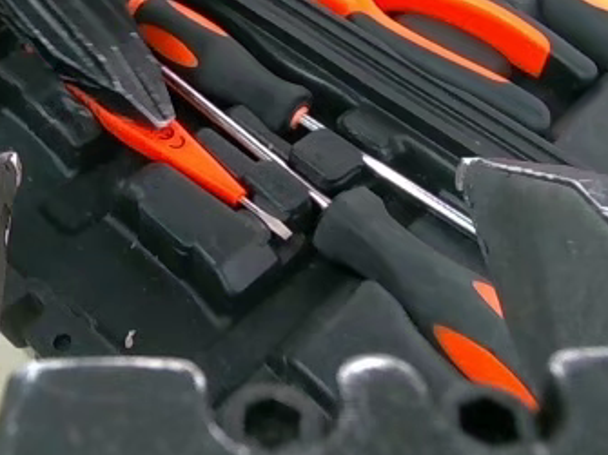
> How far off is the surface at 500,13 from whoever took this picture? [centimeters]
27.4
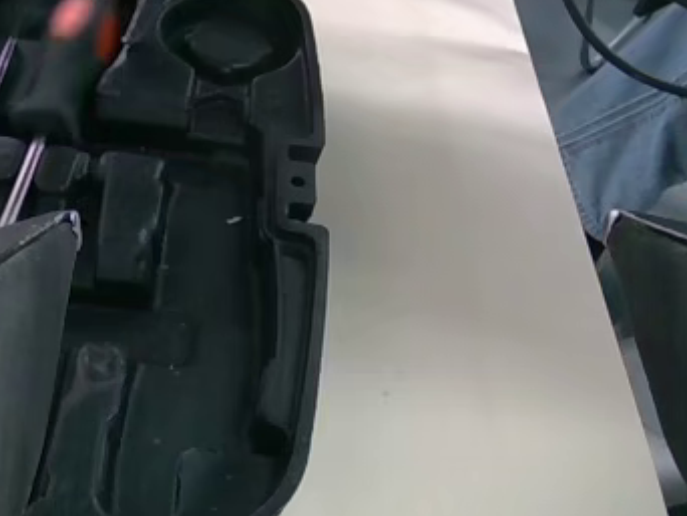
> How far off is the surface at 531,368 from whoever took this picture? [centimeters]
28.4
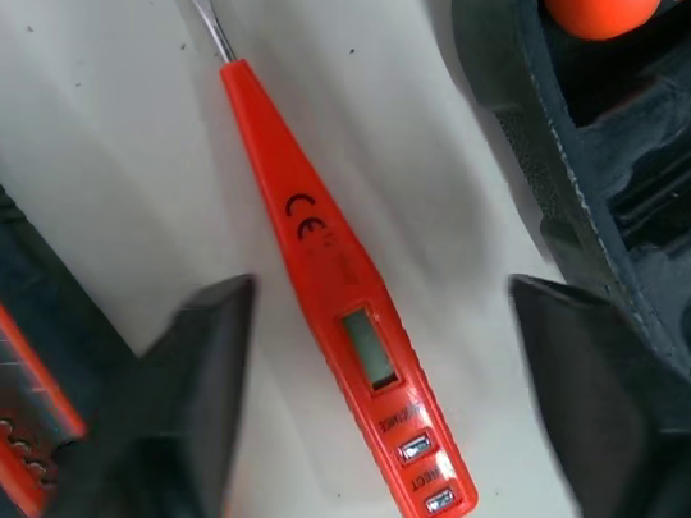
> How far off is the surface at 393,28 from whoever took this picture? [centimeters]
10.1
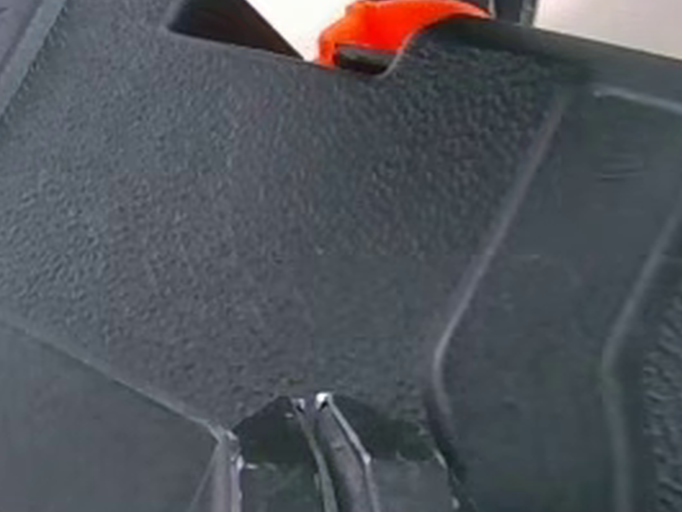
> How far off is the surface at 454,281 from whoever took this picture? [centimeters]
11.3
